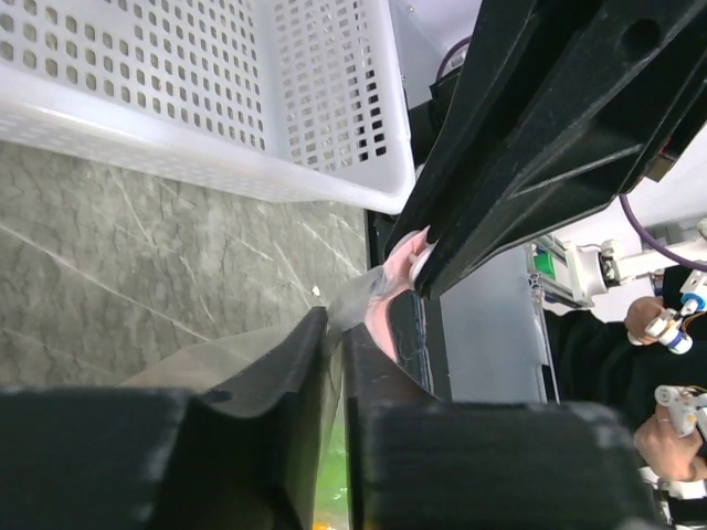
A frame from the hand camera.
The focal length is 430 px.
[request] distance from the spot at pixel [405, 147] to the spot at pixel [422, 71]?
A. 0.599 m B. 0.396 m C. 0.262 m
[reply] B
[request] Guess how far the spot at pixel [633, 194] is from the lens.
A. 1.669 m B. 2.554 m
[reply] A
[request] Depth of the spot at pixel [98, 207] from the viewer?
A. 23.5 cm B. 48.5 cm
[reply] A
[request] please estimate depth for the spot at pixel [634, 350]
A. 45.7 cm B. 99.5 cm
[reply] B
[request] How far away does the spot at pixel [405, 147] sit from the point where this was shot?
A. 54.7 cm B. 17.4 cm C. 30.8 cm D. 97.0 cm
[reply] C
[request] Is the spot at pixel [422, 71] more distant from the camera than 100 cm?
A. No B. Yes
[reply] A
